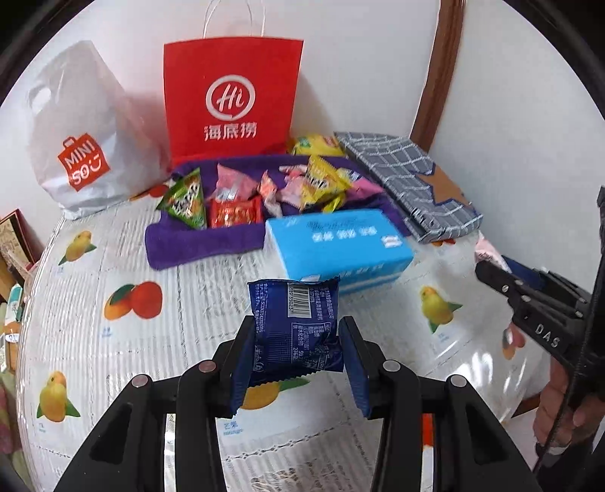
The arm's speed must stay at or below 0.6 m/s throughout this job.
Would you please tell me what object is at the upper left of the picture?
A white shopping bag
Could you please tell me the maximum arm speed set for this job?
The maximum arm speed is 0.6 m/s.
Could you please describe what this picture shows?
A black gripper is at a dark blue packet over a fruit-print tablecloth, with shopping bags, colorful wrapped packets on purple fabric, a blue box and a folded checked cloth behind it, and another black device at the right.
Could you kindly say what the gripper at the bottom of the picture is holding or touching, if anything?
A dark blue packet
How long would a straight line from the fruit-print cover seen at [132, 302] to the purple cloth tray seen at [204, 238] be? Answer in a sentence.
Measured in 3D, the distance from the fruit-print cover seen at [132, 302] to the purple cloth tray seen at [204, 238] is 11.6 cm.
i need the depth for the red paper bag seen at [230, 94]
Answer in a sentence.
The camera's distance to the red paper bag seen at [230, 94] comes out to 30.1 cm.
Tell me how far it is between the blue tissue pack seen at [340, 246] and the red paper bag seen at [230, 94]. Reply in plain English.
Straight-line distance, the blue tissue pack seen at [340, 246] to the red paper bag seen at [230, 94]: 31.3 cm.
